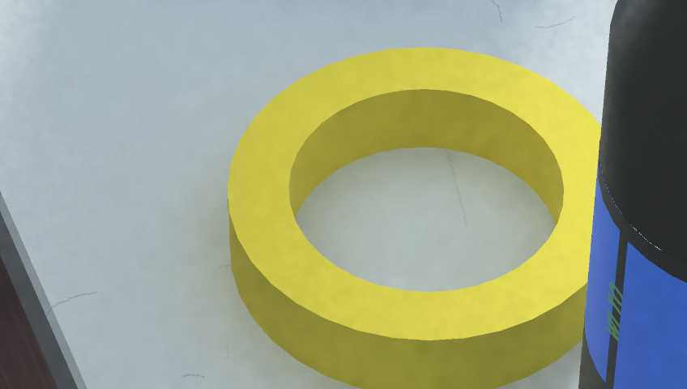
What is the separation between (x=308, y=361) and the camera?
2.819 feet

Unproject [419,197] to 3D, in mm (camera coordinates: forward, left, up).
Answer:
(903, -22, -1)

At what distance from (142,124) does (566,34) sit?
131mm

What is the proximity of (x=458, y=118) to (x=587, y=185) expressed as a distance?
51 millimetres

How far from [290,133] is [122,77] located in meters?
0.07

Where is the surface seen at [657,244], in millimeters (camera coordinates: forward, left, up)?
(689, -68, -11)

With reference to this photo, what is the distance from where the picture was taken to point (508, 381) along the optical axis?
856 millimetres

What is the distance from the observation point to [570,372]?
0.86 m

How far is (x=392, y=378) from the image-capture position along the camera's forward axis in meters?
0.85

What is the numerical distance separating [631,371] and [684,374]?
0.67 inches

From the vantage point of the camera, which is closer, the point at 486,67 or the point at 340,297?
the point at 340,297

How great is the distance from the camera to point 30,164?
2.991 feet

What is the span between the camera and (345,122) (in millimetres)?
898

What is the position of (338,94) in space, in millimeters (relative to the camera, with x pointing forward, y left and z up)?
(897, 1, 28)

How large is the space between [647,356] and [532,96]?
0.19 metres

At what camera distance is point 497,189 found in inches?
35.63

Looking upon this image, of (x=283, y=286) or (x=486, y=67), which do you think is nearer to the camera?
(x=283, y=286)

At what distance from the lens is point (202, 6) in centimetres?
95.6

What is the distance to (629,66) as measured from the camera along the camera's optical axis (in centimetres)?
67.1

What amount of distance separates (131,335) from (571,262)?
0.401 feet
